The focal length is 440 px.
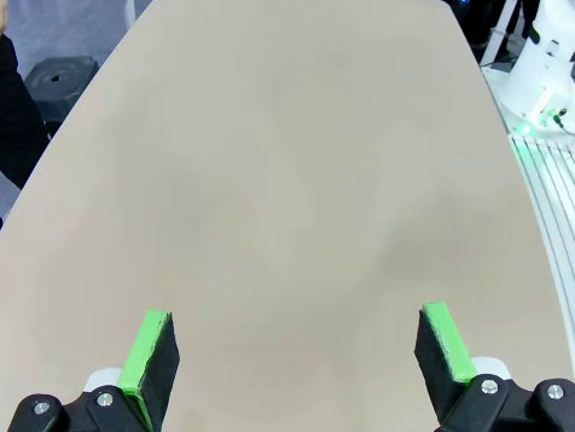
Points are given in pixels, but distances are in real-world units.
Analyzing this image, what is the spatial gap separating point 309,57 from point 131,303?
17.68 inches

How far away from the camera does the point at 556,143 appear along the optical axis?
0.794 metres

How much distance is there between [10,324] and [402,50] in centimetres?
67.8

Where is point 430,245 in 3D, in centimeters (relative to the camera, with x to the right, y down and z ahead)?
(14.8, 3.1, 43.7)

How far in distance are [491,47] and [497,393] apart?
2218 millimetres

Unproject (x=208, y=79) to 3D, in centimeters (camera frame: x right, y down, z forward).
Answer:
(-11.0, -18.8, 58.0)

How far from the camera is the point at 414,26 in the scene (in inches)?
29.47

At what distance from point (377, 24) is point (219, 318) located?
0.605m

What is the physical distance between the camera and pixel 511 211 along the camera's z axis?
18.79 inches

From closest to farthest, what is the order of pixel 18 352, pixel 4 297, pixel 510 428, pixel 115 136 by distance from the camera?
1. pixel 510 428
2. pixel 18 352
3. pixel 4 297
4. pixel 115 136

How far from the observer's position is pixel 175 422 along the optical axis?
0.310 metres

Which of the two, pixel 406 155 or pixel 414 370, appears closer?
pixel 414 370

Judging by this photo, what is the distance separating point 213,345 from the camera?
0.355 m

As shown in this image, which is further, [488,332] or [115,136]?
[115,136]

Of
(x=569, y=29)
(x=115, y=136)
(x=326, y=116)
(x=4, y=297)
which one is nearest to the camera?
(x=4, y=297)

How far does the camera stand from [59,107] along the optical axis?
1270 millimetres

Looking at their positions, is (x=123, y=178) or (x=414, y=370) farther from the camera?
(x=123, y=178)

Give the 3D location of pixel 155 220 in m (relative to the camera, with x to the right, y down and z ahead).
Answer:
(-0.133, 0.005, 0.427)

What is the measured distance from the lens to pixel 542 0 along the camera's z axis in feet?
2.207

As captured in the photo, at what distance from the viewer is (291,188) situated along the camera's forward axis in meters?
0.470

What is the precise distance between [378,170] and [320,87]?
165mm

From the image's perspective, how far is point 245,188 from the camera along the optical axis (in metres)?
0.464

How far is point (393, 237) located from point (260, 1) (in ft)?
1.789
